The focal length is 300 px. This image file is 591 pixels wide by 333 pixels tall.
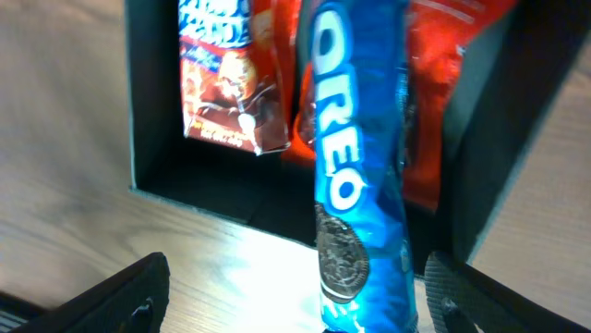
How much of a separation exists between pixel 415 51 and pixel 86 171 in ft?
1.024

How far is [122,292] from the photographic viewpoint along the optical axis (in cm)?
7.4

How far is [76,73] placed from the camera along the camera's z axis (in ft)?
0.845

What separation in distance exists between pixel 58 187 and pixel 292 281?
265 millimetres

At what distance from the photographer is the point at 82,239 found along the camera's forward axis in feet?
1.108

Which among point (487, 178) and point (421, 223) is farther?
point (421, 223)

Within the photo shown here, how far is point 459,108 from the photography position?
19.0cm

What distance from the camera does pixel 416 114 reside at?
16.6cm

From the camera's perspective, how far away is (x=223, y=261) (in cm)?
29.5

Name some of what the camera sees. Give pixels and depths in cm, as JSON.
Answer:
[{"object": "red packet", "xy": [443, 92], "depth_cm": 16.6}, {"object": "blue cookie packet", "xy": [355, 157], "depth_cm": 11.5}]

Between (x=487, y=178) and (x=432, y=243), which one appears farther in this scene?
(x=432, y=243)

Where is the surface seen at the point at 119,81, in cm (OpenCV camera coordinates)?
(-14.5, -7.0, 25.0)

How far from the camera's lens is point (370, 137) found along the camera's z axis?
115 millimetres

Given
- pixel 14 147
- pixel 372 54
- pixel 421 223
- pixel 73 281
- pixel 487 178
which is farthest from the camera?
pixel 73 281

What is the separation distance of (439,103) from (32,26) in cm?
32.4

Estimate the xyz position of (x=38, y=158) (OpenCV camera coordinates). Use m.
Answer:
(-0.264, -0.007, 0.308)

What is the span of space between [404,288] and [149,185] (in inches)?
6.02

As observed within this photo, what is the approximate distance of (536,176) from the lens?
0.197 meters
